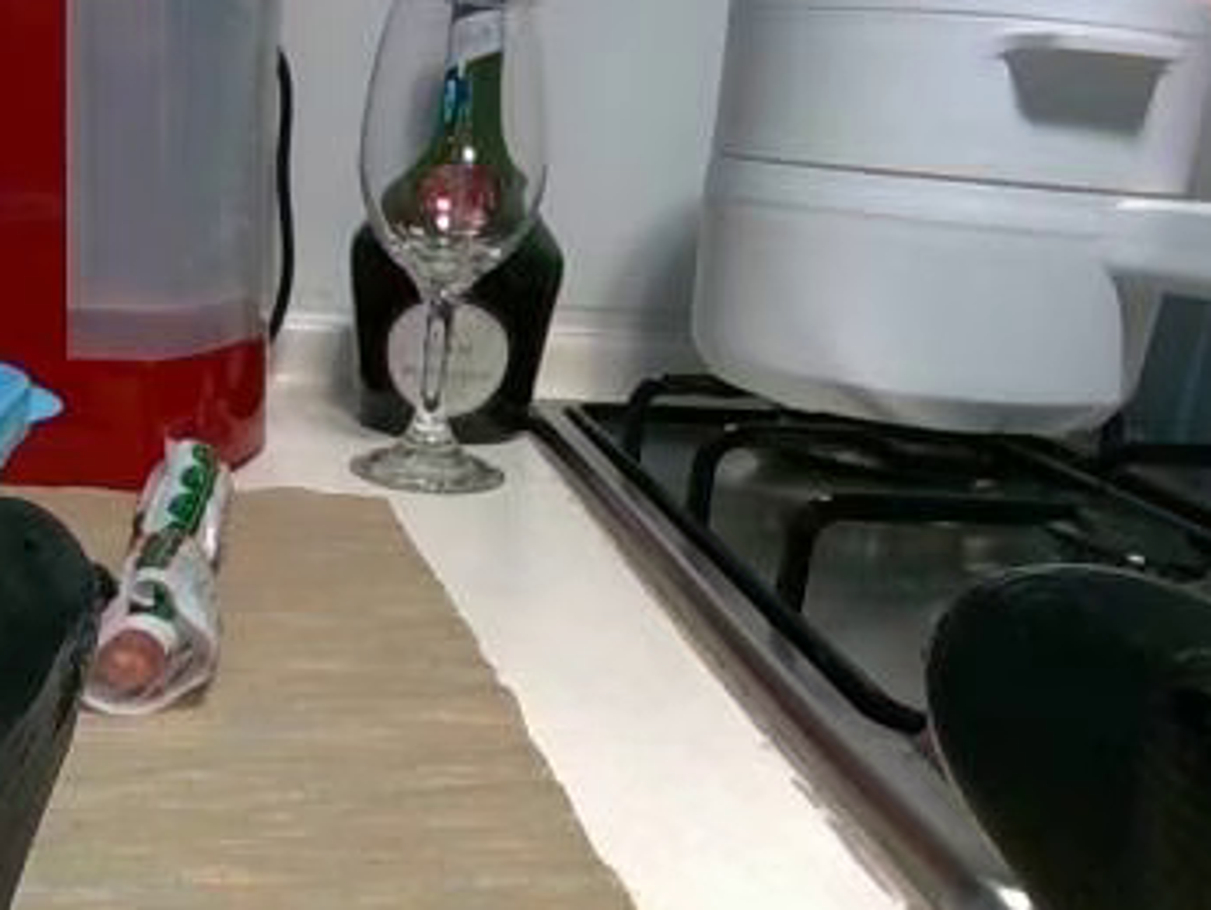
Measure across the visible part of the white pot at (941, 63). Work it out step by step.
True span ≈ 17.5 cm
Opposite edges: (726, 44), (1207, 88)
Span in pixels = sqrt((1207 - 726)^2 + (88 - 44)^2) = 483 px
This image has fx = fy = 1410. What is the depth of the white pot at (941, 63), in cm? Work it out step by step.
Depth = focal length * true span / span in pixels = 1410 * 17.5 / 483 = 51.1 cm
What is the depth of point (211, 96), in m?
0.514
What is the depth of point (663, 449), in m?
0.608
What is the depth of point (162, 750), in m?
0.317
